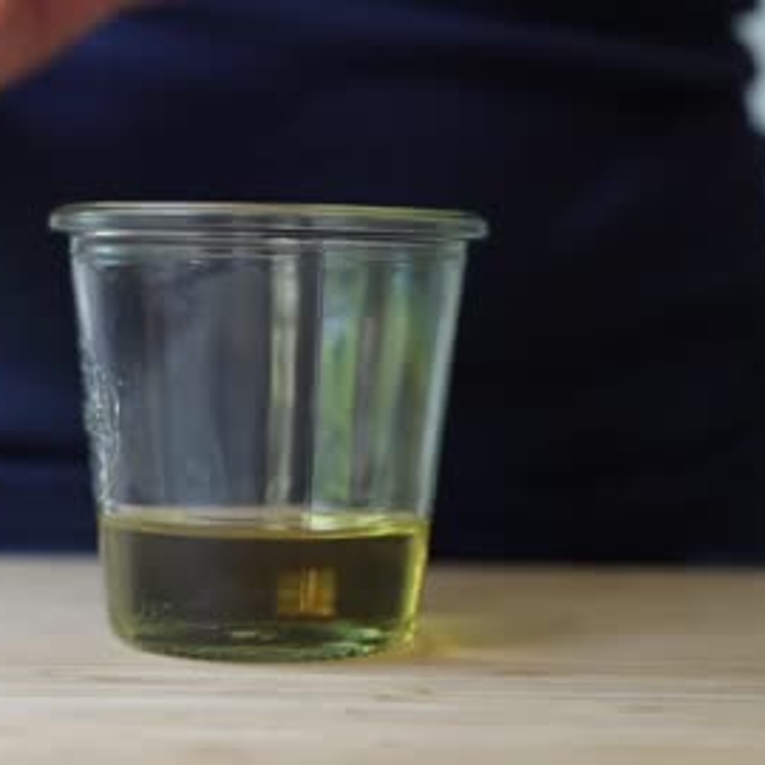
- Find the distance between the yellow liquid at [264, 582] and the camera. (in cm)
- 74.6 centimeters
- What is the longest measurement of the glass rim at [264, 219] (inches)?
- 4.1 inches
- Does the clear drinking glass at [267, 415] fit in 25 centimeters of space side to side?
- yes
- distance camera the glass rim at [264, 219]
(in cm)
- 74.6 centimeters
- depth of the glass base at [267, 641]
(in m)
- 0.752 meters
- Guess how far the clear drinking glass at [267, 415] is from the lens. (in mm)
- 757 millimeters
